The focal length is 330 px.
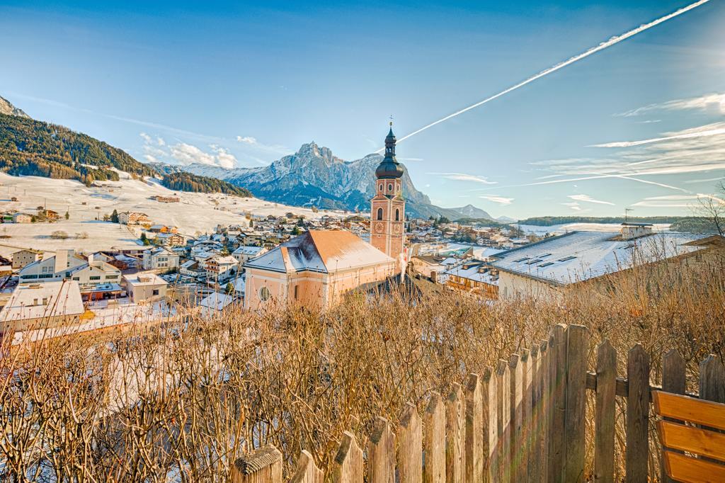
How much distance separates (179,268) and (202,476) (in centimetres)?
2572

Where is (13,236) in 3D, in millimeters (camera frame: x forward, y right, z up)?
(23812, -25437, 336)

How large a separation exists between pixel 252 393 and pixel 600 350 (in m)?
4.05

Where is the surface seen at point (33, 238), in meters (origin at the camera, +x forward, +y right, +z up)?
(24.44, -24.62, 0.24)

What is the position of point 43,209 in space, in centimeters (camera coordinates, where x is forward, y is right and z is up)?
(2892, -2826, 285)

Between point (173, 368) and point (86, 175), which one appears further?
point (86, 175)

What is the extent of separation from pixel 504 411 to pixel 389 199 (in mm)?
31581

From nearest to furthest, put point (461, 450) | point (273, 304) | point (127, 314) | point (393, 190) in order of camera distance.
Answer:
1. point (461, 450)
2. point (127, 314)
3. point (273, 304)
4. point (393, 190)

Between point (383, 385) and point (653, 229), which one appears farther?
point (653, 229)

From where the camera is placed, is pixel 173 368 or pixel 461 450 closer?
pixel 461 450

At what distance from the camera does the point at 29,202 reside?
97.7ft

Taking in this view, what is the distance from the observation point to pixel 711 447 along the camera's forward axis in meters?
1.68

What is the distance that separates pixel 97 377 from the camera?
463 cm

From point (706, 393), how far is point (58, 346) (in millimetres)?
5461

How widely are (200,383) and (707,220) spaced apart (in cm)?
1324

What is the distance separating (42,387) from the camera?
10.1 feet

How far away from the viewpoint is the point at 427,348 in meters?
6.05

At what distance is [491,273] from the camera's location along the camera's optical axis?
22078mm

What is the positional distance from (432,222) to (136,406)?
61.9m

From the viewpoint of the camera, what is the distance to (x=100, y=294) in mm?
20797

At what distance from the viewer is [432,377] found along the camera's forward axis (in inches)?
204

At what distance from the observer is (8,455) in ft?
7.93

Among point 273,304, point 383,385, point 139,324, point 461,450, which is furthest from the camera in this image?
point 273,304
